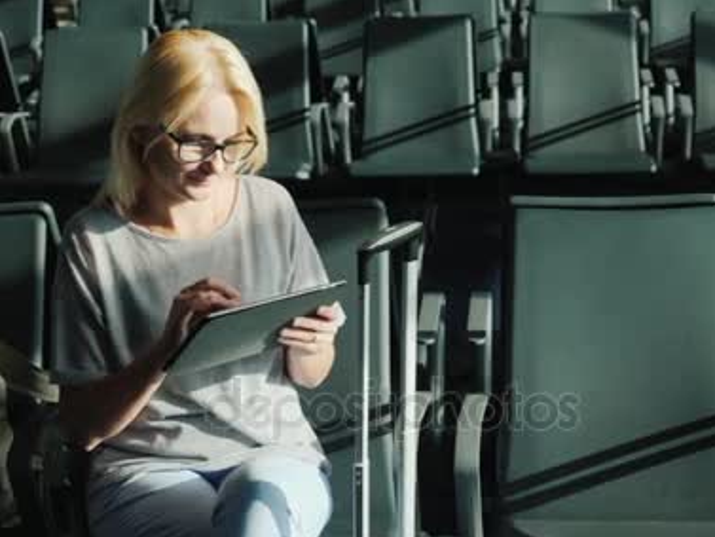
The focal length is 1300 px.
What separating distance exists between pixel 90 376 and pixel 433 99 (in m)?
2.81

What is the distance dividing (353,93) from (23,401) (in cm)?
355

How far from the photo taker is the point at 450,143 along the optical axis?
4.33 metres

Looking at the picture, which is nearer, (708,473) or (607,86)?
(708,473)

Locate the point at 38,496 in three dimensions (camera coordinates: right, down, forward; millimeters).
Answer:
(-454, 324, 1855)

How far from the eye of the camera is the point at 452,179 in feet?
15.1

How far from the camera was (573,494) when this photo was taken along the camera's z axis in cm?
208

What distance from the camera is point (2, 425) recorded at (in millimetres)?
1978

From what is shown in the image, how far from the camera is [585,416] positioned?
209 cm

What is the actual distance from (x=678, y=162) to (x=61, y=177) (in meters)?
2.04

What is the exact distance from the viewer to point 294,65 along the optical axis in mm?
4426

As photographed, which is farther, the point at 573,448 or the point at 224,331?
the point at 573,448

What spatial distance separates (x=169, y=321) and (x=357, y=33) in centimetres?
421

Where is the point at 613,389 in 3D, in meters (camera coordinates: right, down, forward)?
(0.42, 0.20, 2.10)

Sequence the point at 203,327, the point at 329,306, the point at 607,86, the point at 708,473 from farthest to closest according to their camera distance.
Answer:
the point at 607,86, the point at 708,473, the point at 329,306, the point at 203,327

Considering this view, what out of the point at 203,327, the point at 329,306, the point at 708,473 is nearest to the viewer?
the point at 203,327

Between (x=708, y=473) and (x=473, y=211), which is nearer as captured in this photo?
(x=708, y=473)

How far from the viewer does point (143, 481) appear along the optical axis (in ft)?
5.68

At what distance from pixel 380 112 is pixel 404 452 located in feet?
9.37

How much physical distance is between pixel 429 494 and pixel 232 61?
1.25 meters

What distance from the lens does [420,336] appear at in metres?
2.31

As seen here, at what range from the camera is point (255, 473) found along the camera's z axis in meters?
1.62

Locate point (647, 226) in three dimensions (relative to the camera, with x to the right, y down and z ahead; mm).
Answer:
(476, -69, 2116)
